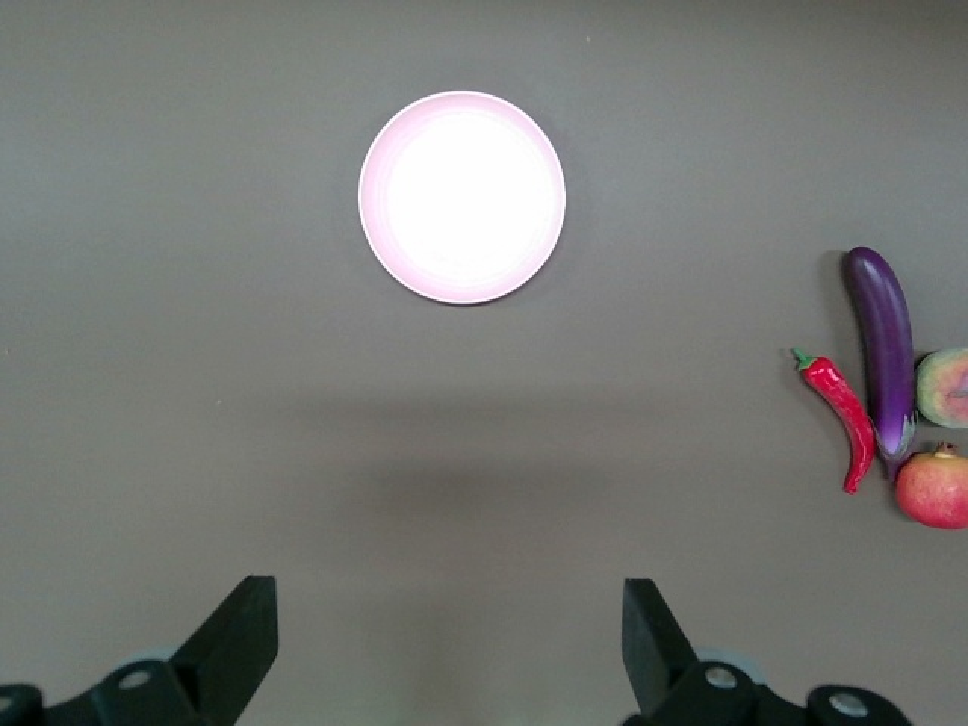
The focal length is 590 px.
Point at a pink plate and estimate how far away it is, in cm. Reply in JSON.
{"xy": [462, 180], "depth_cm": 57.1}
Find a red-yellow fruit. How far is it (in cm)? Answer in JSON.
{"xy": [932, 480], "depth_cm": 57.3}
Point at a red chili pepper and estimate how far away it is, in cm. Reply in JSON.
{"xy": [819, 371], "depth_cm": 59.0}
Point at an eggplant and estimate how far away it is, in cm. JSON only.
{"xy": [874, 291], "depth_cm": 56.4}
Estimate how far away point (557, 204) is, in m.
0.56
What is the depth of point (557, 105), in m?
0.57
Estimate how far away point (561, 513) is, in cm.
63.5
